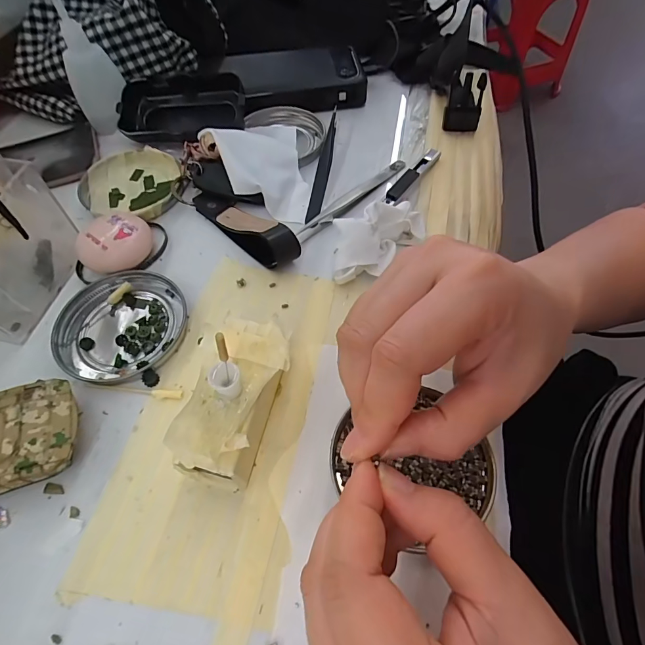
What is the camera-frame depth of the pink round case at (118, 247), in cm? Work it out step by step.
Opposite edges: (75, 243), (153, 243)
True size parallel to the image plane ≈ 5.4 cm
Apparent size = 153 − 75 = 78 px
Focal length ≈ 390 px
Depth = focal length × true size ÷ apparent size = 390 × 5.4 ÷ 78 = 27.0 cm
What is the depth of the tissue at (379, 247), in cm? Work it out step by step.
Opposite edges: (334, 259), (422, 217)
True size parallel to the image plane ≈ 6.7 cm
Apparent size = √((422 − 334)² + (259 − 217)²) = 98 px
Depth = focal length × true size ÷ apparent size = 390 × 6.7 ÷ 98 = 26.7 cm
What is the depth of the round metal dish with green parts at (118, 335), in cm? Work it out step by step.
Opposite edges: (52, 329), (187, 328)
True size parallel to the image plane ≈ 8.6 cm
Apparent size = √((187 − 52)² + (329 − 328)²) = 135 px
Depth = focal length × true size ÷ apparent size = 390 × 8.6 ÷ 135 = 24.8 cm
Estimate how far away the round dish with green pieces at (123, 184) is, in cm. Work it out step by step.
Opposite edges: (79, 183), (180, 183)
True size parallel to the image plane ≈ 8.1 cm
Apparent size = 180 − 79 = 101 px
Depth = focal length × true size ÷ apparent size = 390 × 8.1 ÷ 101 = 31.3 cm
